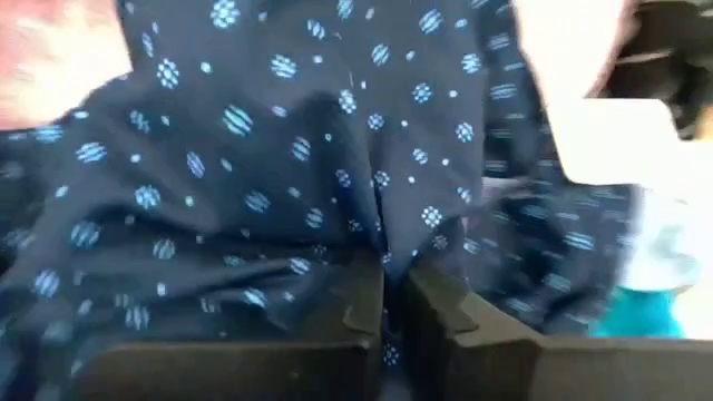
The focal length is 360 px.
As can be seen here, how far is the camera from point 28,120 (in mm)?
113

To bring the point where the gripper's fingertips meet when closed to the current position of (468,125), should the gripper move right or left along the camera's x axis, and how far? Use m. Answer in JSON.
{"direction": "right", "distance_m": 0.025}

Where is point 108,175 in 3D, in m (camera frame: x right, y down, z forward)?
(-0.065, -0.007, 0.093)

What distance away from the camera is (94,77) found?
116 millimetres

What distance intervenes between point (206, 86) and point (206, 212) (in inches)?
1.32

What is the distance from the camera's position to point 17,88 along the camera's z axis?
0.111 meters

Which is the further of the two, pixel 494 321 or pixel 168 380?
pixel 494 321

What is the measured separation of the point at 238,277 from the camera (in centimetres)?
9.7

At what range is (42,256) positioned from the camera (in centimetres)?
9.0

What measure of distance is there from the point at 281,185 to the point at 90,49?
80 millimetres

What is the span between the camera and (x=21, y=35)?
110mm

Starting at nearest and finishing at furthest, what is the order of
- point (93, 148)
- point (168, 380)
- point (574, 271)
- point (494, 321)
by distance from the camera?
point (168, 380), point (494, 321), point (93, 148), point (574, 271)

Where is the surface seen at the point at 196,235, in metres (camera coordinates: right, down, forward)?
(-0.044, 0.010, 0.100)

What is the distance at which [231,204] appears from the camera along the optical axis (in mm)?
101

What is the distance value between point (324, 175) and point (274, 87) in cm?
2.7

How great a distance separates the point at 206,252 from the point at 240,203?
1.6 cm

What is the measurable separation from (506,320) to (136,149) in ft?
0.319

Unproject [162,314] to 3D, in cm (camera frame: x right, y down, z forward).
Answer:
(-5.2, 3.0, 9.5)

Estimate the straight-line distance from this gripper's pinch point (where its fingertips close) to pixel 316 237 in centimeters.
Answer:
2.4

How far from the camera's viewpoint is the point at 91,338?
9.4 cm

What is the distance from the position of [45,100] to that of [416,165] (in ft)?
0.389

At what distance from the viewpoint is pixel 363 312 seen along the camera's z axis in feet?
0.208

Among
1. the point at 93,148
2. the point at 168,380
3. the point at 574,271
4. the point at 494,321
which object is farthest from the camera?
the point at 574,271

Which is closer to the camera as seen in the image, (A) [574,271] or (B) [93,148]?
(B) [93,148]

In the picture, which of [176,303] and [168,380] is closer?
[168,380]

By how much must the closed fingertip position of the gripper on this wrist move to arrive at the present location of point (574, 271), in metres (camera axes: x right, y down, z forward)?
(0.063, 0.005, 0.011)
